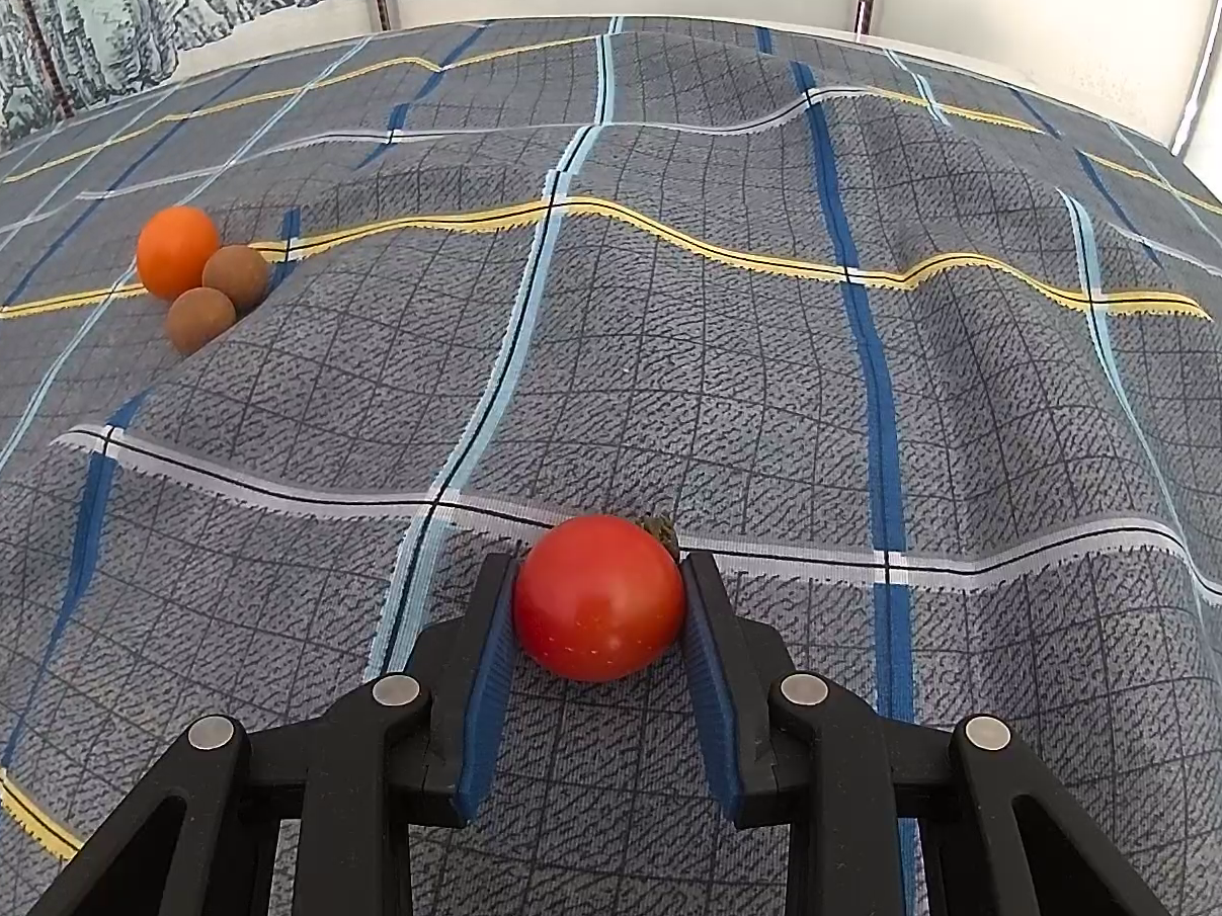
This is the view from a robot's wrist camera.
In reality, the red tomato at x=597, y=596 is 0.031 metres wide.
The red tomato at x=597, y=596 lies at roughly 0.102 metres from the camera.
